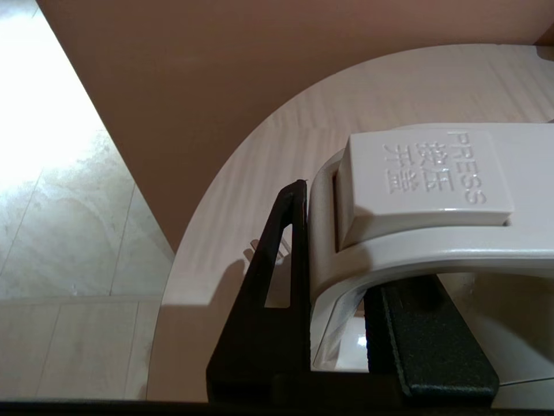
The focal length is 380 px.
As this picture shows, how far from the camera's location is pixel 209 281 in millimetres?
245

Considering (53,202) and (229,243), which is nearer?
(229,243)

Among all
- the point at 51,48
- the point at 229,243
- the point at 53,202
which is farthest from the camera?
the point at 51,48

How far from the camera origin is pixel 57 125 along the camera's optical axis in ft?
5.203

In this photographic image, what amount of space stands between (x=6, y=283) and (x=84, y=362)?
0.394 meters

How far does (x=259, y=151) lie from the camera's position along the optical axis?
0.311 m

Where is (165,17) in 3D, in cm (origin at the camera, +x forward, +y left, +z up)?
(39.3, 11.3, 19.4)

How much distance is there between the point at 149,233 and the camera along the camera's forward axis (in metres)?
1.308

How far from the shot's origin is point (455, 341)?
0.248 feet

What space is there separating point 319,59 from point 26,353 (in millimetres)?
1134

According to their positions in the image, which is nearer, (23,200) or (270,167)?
(270,167)

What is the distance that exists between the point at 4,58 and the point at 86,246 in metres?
1.158

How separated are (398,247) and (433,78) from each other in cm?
36.0

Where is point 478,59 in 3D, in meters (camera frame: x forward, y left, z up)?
(0.399, -0.221, 0.162)

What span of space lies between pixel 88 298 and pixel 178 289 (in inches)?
42.14

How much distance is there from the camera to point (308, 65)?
16.90 inches

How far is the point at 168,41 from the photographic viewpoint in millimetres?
414

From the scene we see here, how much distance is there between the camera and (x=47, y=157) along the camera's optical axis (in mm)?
1493

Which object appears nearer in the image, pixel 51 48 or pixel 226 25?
pixel 226 25

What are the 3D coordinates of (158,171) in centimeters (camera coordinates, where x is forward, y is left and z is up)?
(63.3, 19.3, 6.0)

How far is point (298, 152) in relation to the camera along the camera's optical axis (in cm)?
31.4

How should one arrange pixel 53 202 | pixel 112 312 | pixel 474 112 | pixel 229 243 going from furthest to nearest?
pixel 53 202 > pixel 112 312 > pixel 474 112 > pixel 229 243

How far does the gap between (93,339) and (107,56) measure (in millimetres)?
908
